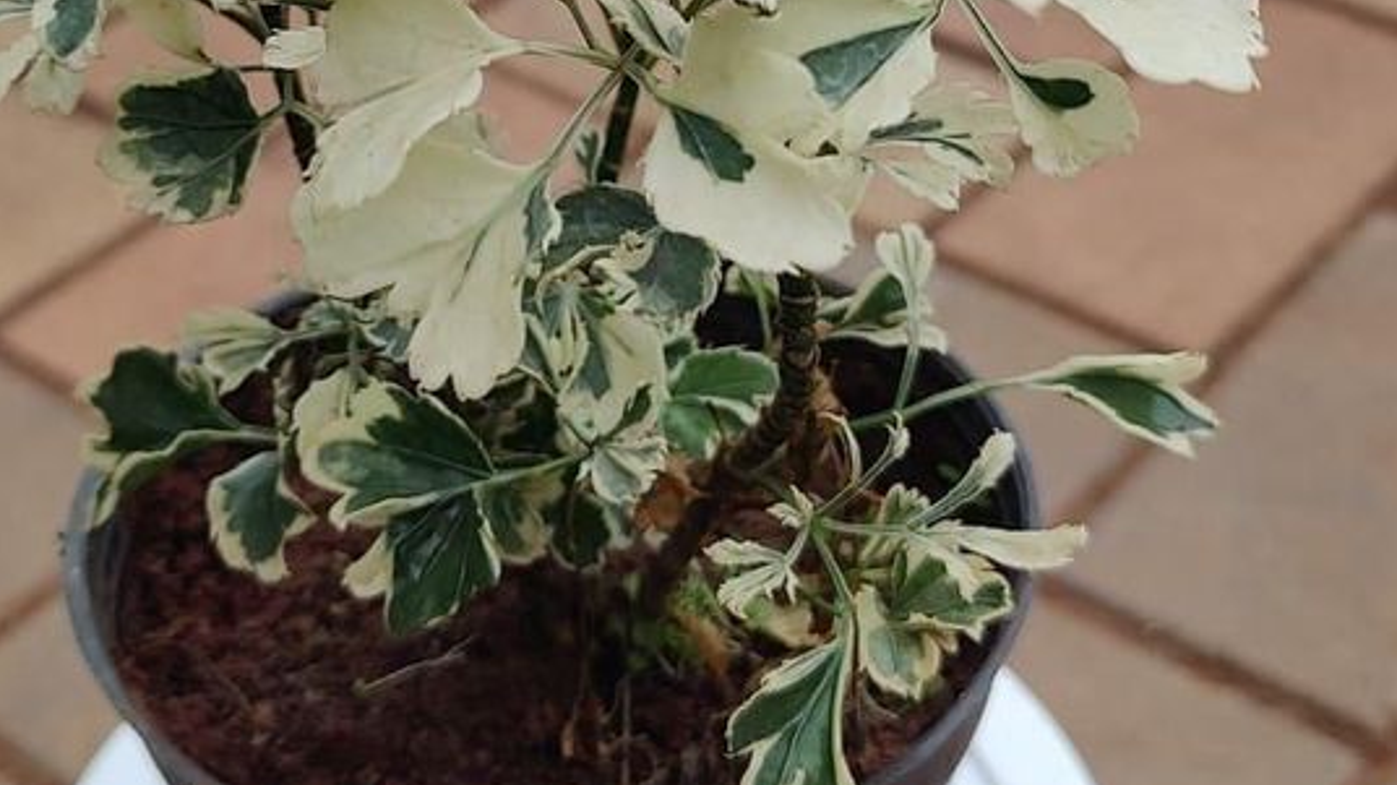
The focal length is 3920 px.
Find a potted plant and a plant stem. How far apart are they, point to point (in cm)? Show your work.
Potted plant: pixel (605, 306), depth ≈ 51.1 cm
Plant stem: pixel (751, 444), depth ≈ 57.4 cm
Difference across the image ≈ 3.2 cm
Depth difference = 57.4 - 51.1 = 6.3 cm
Total distance = √(difference across the image² + depth difference²) = √(3.2² + 6.3²) = 7.1 cm
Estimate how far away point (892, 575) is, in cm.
53.6
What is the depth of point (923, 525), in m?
0.536
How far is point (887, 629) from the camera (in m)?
0.528
